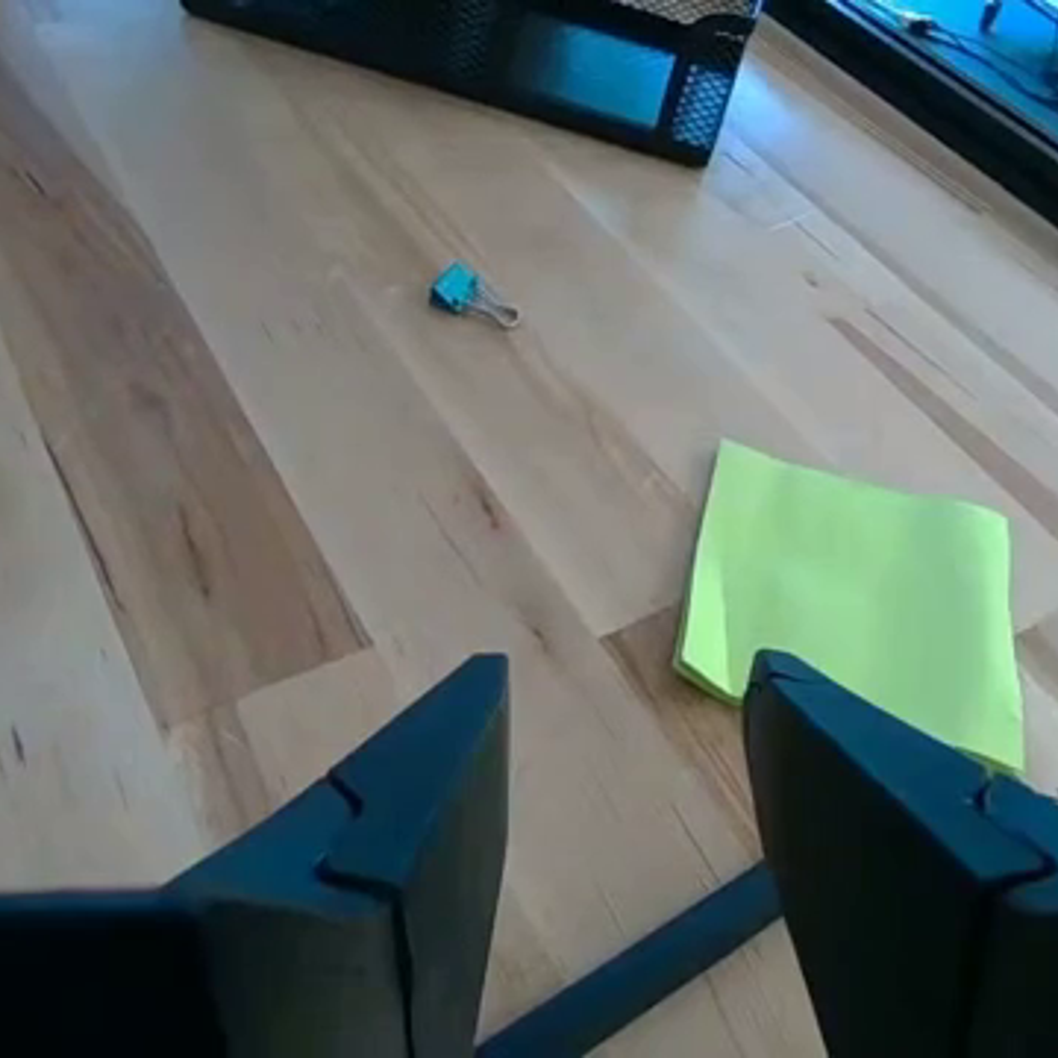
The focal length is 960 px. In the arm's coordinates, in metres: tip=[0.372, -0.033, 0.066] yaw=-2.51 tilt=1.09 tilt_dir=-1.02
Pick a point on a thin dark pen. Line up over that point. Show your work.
Thin dark pen: at (627, 965)
Where the gripper would land: (543, 931)
Gap right in the image: about 0.014 m
Gap up in the image: about -0.006 m
Image right, in the arm's axes = (cos(yaw), sin(yaw)) = (cos(-2.51), sin(-2.51)) = (-0.807, -0.590)
Image up, in the arm's axes = (-sin(yaw), cos(yaw)) = (0.590, -0.807)
Move = gap right * image right + gap up * image up = 0.014 * (-0.807, -0.590) + (-0.006) * (0.590, -0.807) = (-0.015, -0.003) m
New position = tip + move = (0.372, -0.033) + (-0.015, -0.003) = (0.357, -0.036) m
Distance to move = sqrt((-0.015)^2 + (-0.003)^2) = 0.015 m
Lined up to begin with (within 0.02 m)? 0.015 < 0.02, so yes
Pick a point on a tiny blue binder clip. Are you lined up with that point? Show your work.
Tiny blue binder clip: at (459, 289)
Where the gripper would land: (543, 931)
Gap right in the image: about -0.026 m
Gap up in the image: about 0.170 m
Image right, in the arm's axes = (cos(yaw), sin(yaw)) = (cos(-2.51), sin(-2.51)) = (-0.807, -0.590)
Image up, in the arm's axes = (-sin(yaw), cos(yaw)) = (0.590, -0.807)
Move = gap right * image right + gap up * image up = -0.026 * (-0.807, -0.590) + 0.170 * (0.590, -0.807) = (0.121, -0.122) m
New position = tip + move = (0.372, -0.033) + (0.121, -0.122) = (0.493, -0.155) m
Distance to move = sqrt(0.121^2 + (-0.122)^2) = 0.172 m
Lined up (within 0.02 m)? 0.172 >= 0.02, so no
